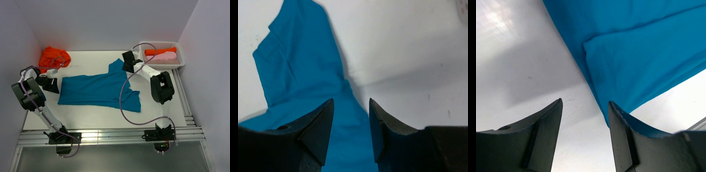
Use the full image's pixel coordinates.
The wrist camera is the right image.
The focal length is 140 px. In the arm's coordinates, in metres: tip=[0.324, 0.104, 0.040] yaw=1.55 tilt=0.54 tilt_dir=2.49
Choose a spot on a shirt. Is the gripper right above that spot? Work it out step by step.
Shirt: pixel (637, 50)
Where the gripper would land: (576, 89)
Gap right in the image: about 0.082 m
Gap up in the image: about 0.045 m
Image right, in the arm's axes = (cos(yaw), sin(yaw)) = (cos(1.55), sin(1.55)) = (0.021, 1.000)
Image up, in the arm's axes = (-sin(yaw), cos(yaw)) = (-1.000, 0.021)
Move = gap right * image right + gap up * image up = 0.082 * (0.021, 1.000) + 0.045 * (-1.000, 0.021) = (-0.043, 0.083) m
Goal = tip + move = (0.324, 0.104) + (-0.043, 0.083) = (0.281, 0.187) m
Distance to move = sqrt((-0.043)^2 + 0.083^2) = 0.093 m
Lined up (within 0.02 m)? 0.093 >= 0.02, so no
